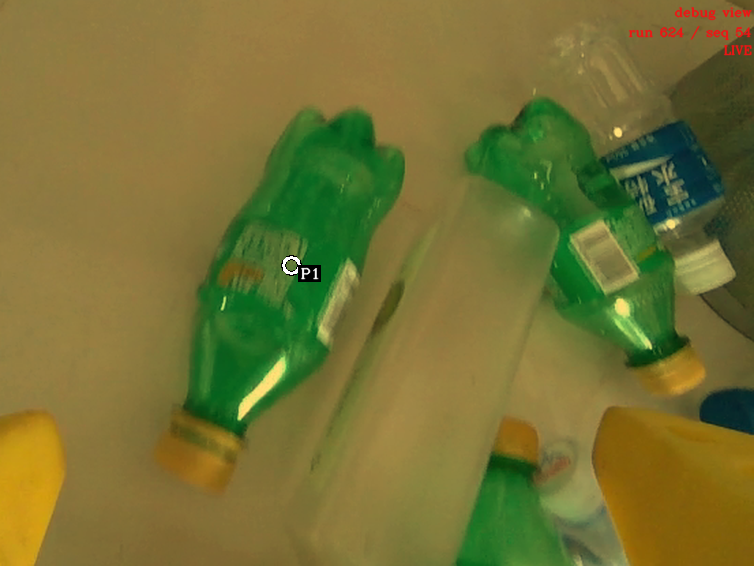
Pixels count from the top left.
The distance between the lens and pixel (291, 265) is twenty centimetres.
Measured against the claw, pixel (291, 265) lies left.
